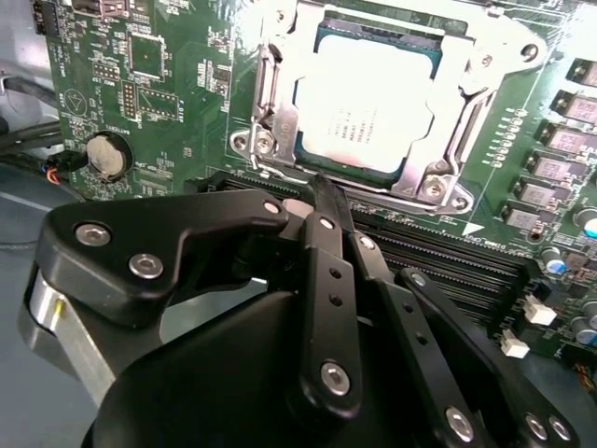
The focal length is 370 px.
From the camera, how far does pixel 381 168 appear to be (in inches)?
5.63

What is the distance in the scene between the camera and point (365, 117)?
0.135 meters

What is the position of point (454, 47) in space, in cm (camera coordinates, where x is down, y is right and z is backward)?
(-5.6, 5.1, -11.9)

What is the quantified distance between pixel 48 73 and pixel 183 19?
0.320 feet

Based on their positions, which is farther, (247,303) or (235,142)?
(235,142)

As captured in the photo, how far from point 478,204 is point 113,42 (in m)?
0.166

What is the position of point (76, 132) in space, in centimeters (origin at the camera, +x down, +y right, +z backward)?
(-4.5, -11.1, -18.4)

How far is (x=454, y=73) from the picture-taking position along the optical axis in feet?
0.402

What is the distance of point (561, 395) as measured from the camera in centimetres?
15.7

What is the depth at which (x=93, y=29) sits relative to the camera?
6.13 inches

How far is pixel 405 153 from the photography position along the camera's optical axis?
0.139m

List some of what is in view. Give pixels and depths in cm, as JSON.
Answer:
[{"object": "cpu", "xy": [368, 103], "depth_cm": 13.2}, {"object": "coin battery", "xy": [107, 154], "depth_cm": 17.7}, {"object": "metal-framed socket", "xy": [270, 112], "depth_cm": 14.5}, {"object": "green motherboard", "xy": [159, 84], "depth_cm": 16.0}]

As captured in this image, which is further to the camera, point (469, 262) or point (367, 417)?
point (469, 262)

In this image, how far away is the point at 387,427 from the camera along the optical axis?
68 mm

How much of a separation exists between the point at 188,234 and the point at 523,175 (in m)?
0.122

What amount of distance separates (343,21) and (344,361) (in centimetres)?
10.9

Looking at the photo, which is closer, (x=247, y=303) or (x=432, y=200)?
(x=247, y=303)

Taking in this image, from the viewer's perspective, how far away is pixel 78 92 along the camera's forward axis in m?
0.173
